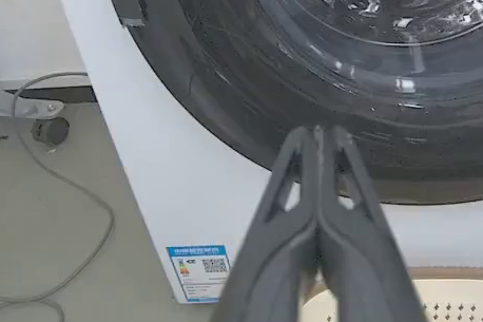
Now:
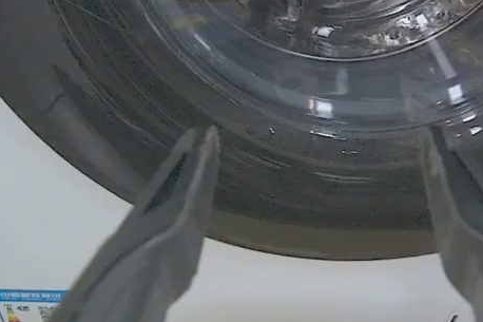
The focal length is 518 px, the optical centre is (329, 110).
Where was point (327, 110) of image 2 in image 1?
[410, 86]
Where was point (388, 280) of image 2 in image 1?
[477, 224]
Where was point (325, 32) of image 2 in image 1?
[403, 23]
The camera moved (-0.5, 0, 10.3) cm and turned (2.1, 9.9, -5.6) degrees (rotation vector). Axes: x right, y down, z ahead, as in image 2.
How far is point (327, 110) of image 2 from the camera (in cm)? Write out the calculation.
Same point in image 1: (410, 86)
Lens distortion: small
Without the rotation = (410, 86) rotated by (-2.1, -9.9, 5.6) degrees = (321, 109)
Parallax in x = 321 - 327 = -6 px, too small to triangulate
Estimated depth ≈ 38.4 cm
